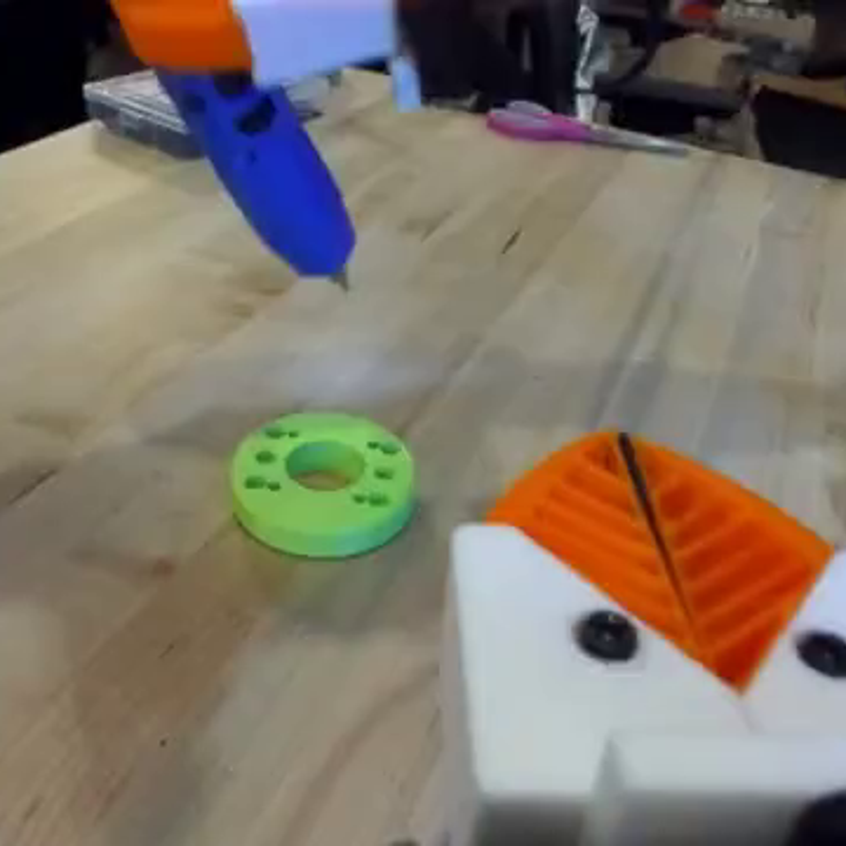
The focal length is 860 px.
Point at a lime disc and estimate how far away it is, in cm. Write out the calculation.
Pixel: (323, 468)
Opposite edges: (231, 485), (412, 485)
Span in the image = 412 - 231 = 181 px
True span ~ 8.4 cm
Distance = focal length * true span / span in the image = 860 * 8.4 / 181 = 39.9 cm
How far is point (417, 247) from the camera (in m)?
0.651
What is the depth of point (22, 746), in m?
0.302
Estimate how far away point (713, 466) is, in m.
0.472
